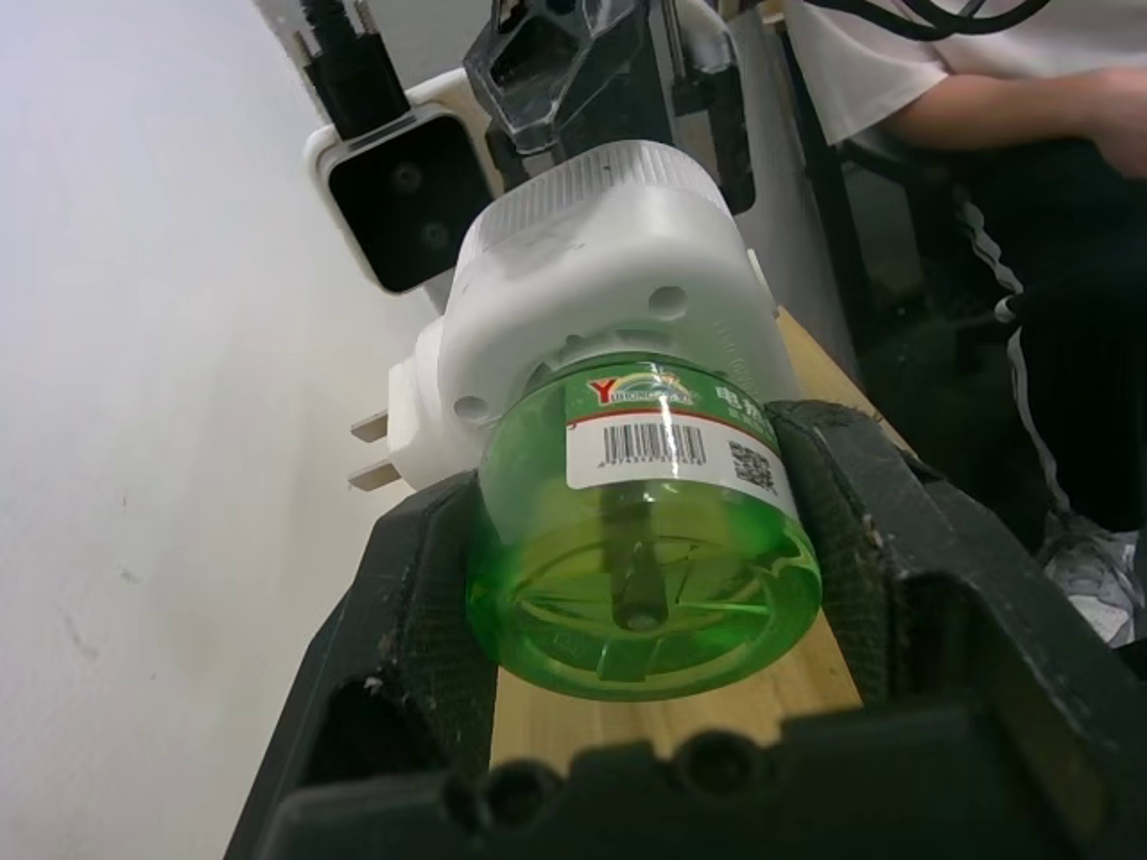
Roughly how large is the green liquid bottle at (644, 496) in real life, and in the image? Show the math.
Physical span ≈ 4.7 cm
Edge pixels: (644, 355), (644, 699)
Apparent span = 699 - 355 = 344 px
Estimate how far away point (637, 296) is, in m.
0.099
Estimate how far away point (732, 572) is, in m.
0.080
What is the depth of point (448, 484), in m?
0.098
